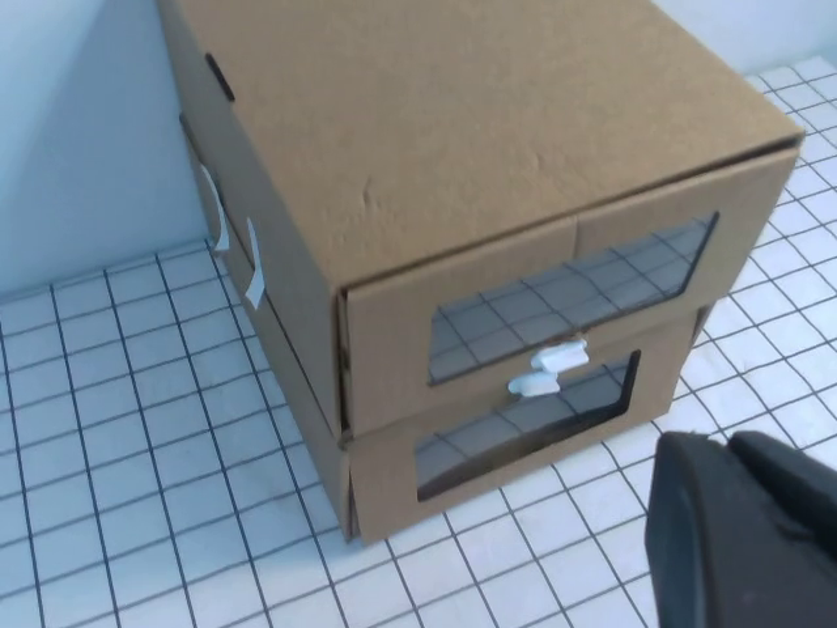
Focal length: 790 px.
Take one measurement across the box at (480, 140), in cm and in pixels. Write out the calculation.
True size ≈ 33.3 cm
Endpoints: (234, 228), (713, 57)
Size in pixels = √((713 - 234)² + (228 - 57)²) = 509 px
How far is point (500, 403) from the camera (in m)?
0.53
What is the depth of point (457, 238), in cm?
38.7
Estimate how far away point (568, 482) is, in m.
0.62
